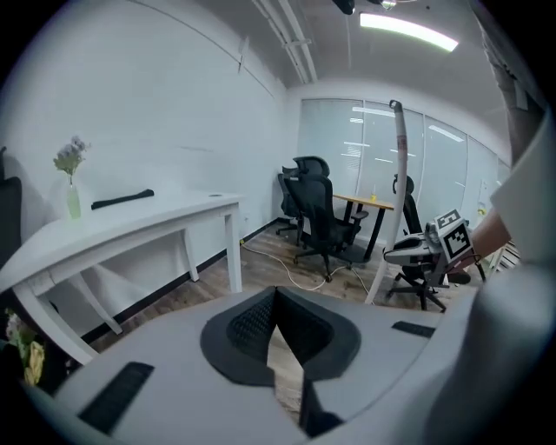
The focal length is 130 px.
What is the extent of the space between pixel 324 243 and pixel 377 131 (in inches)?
80.51

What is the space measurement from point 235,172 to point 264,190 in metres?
0.678

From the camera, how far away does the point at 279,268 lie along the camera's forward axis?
130.6cm

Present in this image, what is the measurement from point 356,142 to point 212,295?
268.9 cm

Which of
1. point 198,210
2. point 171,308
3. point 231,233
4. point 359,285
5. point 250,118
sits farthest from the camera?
point 250,118

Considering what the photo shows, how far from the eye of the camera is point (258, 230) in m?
2.022

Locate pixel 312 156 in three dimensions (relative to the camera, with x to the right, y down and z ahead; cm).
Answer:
(24.9, -45.9, 81.0)

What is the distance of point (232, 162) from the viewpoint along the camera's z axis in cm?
122.2

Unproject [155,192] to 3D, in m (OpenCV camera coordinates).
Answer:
(-0.763, -0.207, 0.651)

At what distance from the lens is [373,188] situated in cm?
178.3

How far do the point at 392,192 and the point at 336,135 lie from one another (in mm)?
1292

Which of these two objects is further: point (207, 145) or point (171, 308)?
point (207, 145)

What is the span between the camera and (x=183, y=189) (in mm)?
838

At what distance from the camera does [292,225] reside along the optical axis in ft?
7.107

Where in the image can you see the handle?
[401,165]

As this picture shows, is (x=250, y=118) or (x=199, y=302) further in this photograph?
(x=250, y=118)

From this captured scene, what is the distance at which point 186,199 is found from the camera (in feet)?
1.568

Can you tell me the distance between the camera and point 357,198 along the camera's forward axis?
50.43 inches
